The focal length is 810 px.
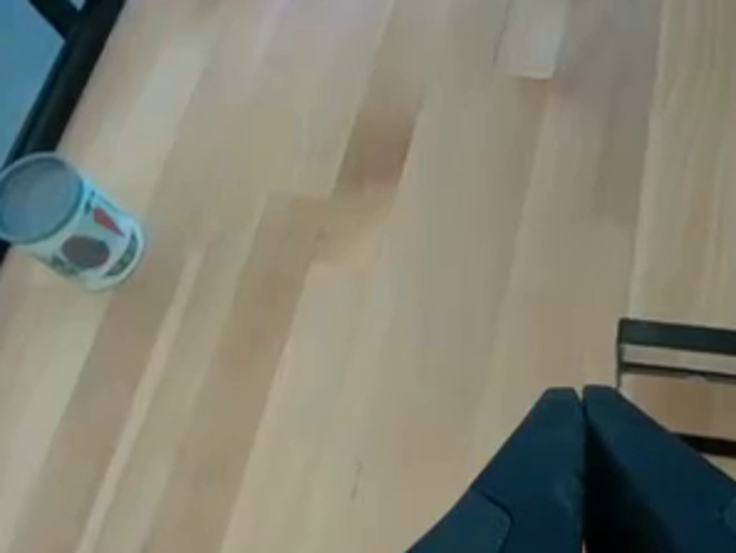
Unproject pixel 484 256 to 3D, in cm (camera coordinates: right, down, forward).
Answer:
(8.2, -1.4, 54.9)

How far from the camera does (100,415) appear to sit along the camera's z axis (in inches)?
22.81

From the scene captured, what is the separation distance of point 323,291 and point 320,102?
162 mm

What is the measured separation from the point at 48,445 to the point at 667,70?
466 mm

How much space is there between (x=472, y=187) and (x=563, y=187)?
66mm

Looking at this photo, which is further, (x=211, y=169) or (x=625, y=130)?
(x=211, y=169)

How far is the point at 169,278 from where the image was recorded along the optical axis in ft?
2.00

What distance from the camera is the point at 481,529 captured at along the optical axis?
66 millimetres

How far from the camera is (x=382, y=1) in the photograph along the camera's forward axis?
26.43 inches

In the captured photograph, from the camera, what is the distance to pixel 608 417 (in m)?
0.09

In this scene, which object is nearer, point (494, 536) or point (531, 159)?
point (494, 536)

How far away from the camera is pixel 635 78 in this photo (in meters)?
0.58

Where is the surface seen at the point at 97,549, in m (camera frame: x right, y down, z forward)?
(-0.168, 0.174, 0.539)

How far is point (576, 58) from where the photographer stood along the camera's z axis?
597mm

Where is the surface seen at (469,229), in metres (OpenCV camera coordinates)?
(0.073, -0.033, 0.561)

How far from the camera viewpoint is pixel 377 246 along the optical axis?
575 mm

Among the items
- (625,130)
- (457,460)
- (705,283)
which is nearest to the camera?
(705,283)

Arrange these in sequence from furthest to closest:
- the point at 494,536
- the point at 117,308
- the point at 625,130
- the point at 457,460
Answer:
the point at 117,308
the point at 625,130
the point at 457,460
the point at 494,536

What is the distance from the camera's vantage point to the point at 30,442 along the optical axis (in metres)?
0.58

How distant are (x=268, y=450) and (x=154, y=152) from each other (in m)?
0.27

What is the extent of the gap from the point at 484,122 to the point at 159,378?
29.3 cm

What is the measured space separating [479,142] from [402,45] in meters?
0.12

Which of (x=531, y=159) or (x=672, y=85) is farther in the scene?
(x=531, y=159)
